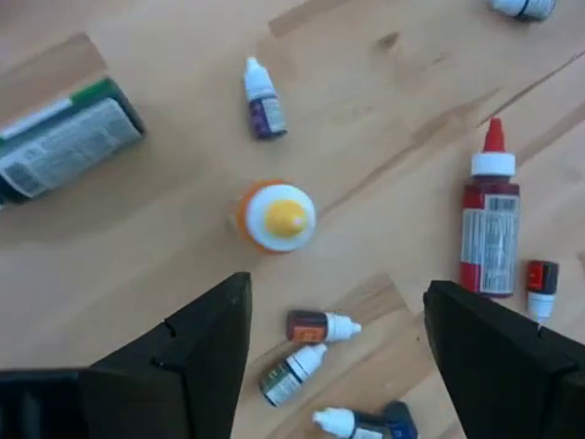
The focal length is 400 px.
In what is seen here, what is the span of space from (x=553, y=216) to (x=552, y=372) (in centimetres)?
28.7

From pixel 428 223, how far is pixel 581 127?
0.498 ft

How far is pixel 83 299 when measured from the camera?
0.23m

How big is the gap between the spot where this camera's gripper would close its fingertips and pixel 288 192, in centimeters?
5.9

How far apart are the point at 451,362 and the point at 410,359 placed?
0.20m

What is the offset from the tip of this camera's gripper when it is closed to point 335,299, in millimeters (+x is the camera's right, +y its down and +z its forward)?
(15, 32, 152)

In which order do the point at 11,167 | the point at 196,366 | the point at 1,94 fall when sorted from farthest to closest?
the point at 1,94
the point at 11,167
the point at 196,366

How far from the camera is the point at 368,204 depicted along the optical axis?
10.35 inches

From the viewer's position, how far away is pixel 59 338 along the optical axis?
22.7 centimetres

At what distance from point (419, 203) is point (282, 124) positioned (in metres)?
0.11

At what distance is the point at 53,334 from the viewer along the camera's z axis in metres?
0.23

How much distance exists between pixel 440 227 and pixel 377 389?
0.12 m

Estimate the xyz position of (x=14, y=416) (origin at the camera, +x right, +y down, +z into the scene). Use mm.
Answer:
(-26, 18, 37)

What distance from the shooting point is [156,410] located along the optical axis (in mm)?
51

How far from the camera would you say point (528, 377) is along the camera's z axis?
0.06 metres

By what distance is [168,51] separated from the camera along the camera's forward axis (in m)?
0.23

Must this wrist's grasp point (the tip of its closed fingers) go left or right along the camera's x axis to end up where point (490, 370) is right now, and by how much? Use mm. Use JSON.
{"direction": "right", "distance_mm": 24}

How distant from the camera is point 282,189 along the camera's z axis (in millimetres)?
156

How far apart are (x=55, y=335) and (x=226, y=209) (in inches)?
4.72

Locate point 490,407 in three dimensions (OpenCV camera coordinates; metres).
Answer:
(0.039, 0.037, 0.074)

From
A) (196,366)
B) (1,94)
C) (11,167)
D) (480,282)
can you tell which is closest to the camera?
(196,366)

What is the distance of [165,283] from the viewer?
0.780 feet

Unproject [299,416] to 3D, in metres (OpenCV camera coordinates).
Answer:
(0.005, 0.130, 0.258)

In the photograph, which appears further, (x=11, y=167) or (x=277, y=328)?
(x=277, y=328)

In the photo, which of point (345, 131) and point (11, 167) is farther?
point (345, 131)

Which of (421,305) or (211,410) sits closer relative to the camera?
(211,410)

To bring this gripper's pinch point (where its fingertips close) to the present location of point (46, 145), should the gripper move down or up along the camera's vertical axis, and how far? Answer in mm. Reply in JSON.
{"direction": "up", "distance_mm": 56}
